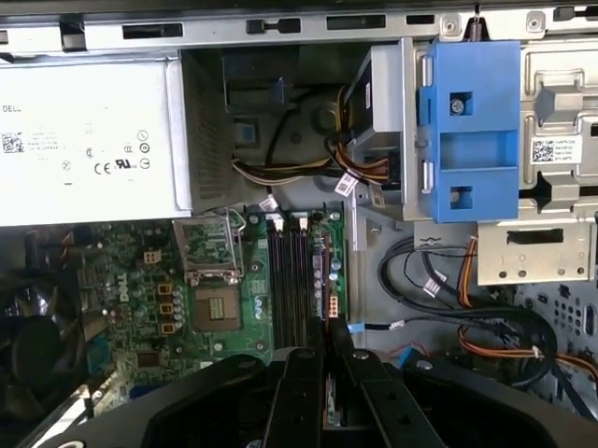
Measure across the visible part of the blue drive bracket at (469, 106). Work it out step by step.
True span ≈ 8.2 cm
Edge pixels: (469, 42), (469, 221)
Apparent span = 221 − 42 = 179 px
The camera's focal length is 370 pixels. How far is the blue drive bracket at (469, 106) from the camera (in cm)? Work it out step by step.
Depth = focal length × true span ÷ apparent span = 370 × 8.2 ÷ 179 = 16.9 cm
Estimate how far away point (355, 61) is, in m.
0.219
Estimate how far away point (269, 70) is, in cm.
17.8
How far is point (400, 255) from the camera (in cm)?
34.8
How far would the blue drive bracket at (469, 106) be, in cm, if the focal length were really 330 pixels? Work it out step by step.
Depth = focal length × true span ÷ apparent span = 330 × 8.2 ÷ 179 = 15.1 cm
